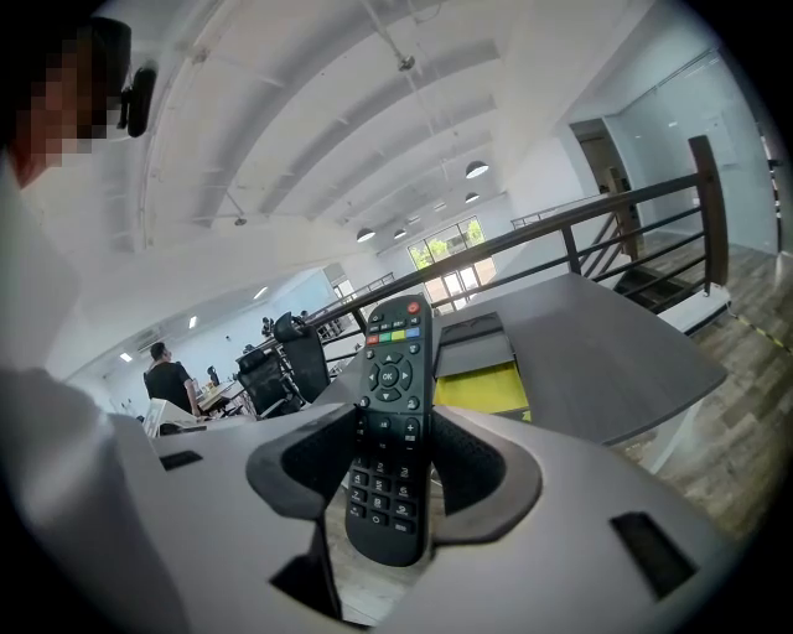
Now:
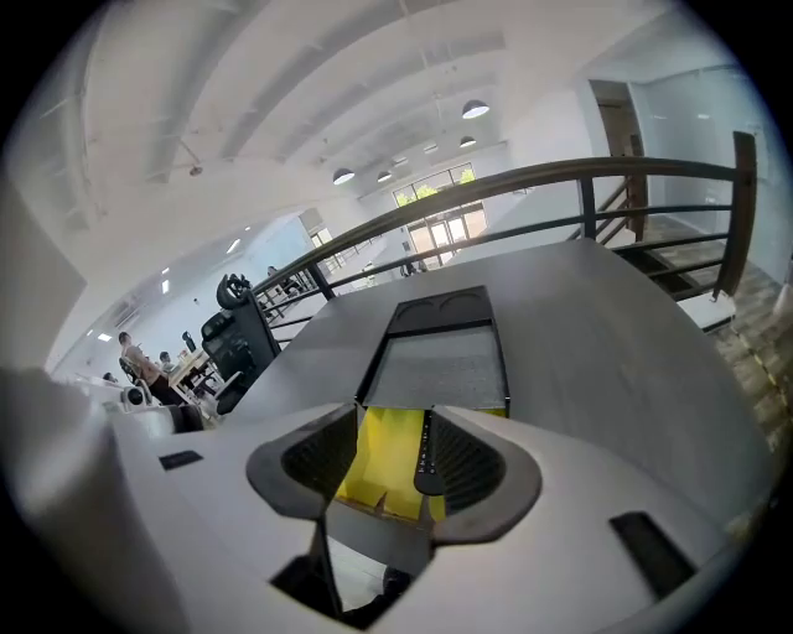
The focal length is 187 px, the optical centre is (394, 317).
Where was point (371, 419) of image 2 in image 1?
[440, 387]
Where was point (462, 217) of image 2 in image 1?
[473, 266]
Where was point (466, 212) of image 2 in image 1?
[476, 260]
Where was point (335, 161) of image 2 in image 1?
[357, 221]
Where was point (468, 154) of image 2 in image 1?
[473, 208]
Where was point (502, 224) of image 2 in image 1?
[508, 271]
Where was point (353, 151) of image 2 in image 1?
[373, 212]
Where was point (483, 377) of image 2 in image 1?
[502, 350]
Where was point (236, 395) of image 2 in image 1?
hidden
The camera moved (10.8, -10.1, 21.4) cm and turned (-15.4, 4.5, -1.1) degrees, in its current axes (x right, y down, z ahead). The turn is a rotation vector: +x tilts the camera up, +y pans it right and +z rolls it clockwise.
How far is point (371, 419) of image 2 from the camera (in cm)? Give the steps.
In image 1: (440, 387)
Lens distortion: too large to triangulate
Depth ≈ 25.9 cm
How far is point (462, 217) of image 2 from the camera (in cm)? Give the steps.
In image 1: (473, 266)
Lens distortion: too large to triangulate
Depth ≈ 543.5 cm
